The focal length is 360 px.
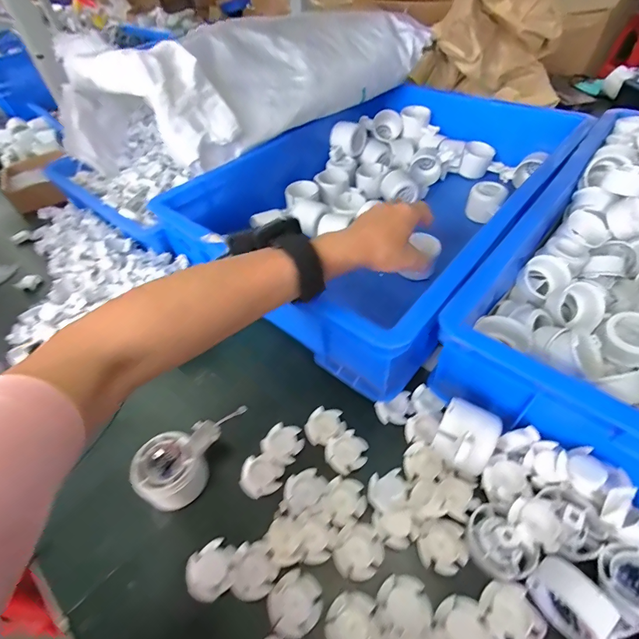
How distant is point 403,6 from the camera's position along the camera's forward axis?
1.305m

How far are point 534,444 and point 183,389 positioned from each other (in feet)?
1.264

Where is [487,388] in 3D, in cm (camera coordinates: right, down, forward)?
(17.4, 7.2, 37.0)

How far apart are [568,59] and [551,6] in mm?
527

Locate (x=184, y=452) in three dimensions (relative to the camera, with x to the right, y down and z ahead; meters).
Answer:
(-0.128, 0.126, 0.339)

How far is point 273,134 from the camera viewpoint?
590 mm

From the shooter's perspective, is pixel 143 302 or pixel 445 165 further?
pixel 445 165

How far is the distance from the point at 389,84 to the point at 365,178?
8.03 inches

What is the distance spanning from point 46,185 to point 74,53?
24.2cm

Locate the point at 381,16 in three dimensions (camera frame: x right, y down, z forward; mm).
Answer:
(116, -568, 669)

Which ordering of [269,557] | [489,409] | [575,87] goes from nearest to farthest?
[269,557] < [489,409] < [575,87]

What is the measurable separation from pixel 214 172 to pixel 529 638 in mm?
622

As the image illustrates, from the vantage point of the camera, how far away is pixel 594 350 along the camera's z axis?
349 mm

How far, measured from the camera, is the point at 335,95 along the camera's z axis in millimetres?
627

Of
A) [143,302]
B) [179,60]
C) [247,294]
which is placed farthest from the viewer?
[179,60]

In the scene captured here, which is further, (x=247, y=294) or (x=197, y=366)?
(x=197, y=366)

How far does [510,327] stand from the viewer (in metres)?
0.360

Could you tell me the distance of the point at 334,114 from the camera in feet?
2.123

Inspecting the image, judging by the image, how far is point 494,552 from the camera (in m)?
0.303

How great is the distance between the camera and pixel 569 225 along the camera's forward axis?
46.1 cm

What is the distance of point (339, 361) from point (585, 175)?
42.6 centimetres

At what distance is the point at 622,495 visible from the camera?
0.286 metres

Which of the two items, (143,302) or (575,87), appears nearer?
(143,302)
